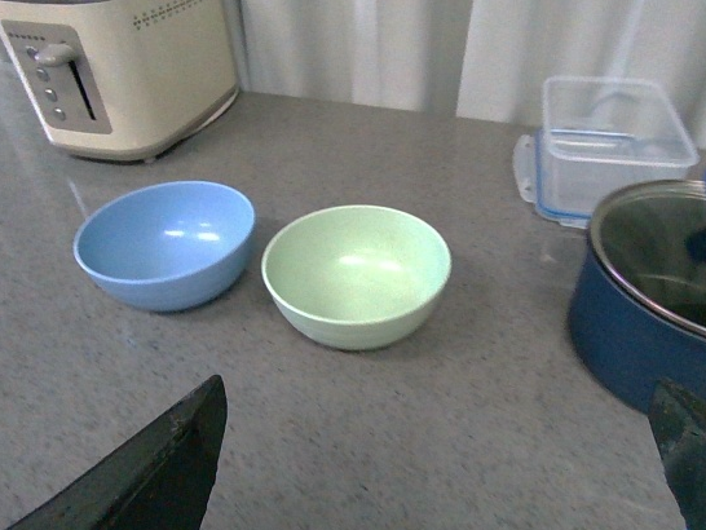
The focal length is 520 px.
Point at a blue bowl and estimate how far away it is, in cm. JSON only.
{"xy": [166, 248], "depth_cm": 43.5}
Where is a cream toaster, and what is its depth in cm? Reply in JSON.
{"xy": [117, 42], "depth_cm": 48.7}
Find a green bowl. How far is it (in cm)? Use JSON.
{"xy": [357, 274], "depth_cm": 41.5}
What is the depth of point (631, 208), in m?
0.346
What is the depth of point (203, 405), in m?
0.088
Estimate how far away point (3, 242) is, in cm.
46.8
